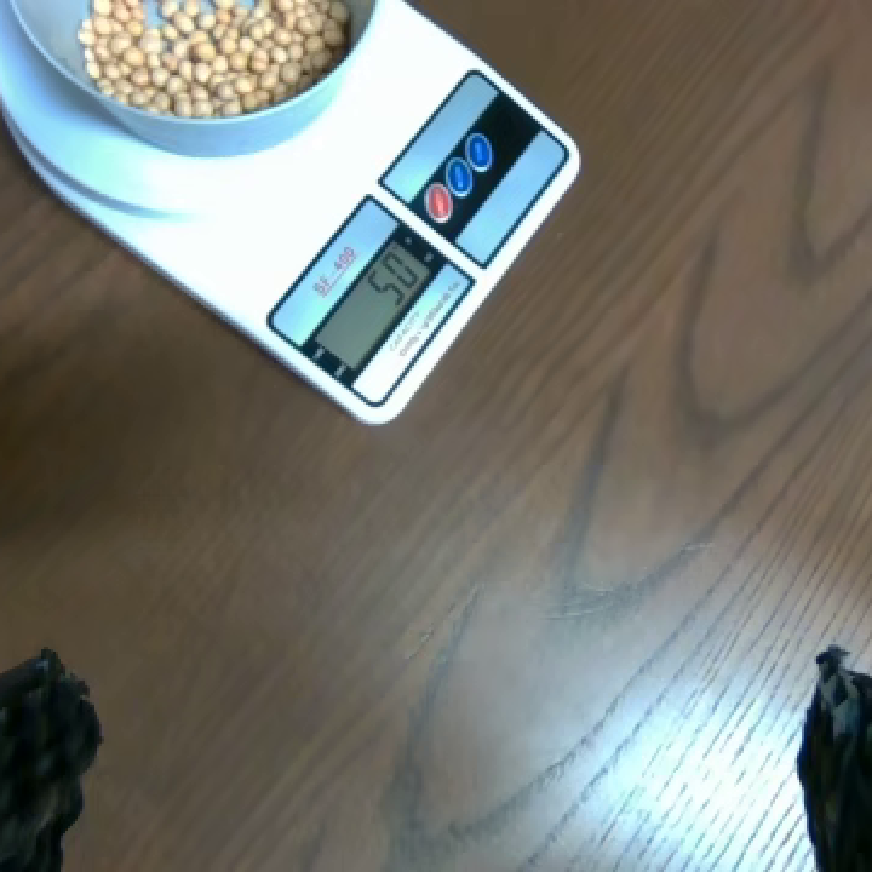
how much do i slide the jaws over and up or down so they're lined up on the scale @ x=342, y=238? left by 4.3 centimeters / up by 0.6 centimeters
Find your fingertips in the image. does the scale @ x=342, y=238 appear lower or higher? higher
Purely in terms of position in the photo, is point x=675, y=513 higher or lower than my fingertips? higher
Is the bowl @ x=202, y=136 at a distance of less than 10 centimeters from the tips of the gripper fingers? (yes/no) no
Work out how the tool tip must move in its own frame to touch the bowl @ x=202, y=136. left by 8.2 centimeters / up by 4.7 centimeters / forward by 20.4 centimeters
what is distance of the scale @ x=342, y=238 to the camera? 30.8 centimeters
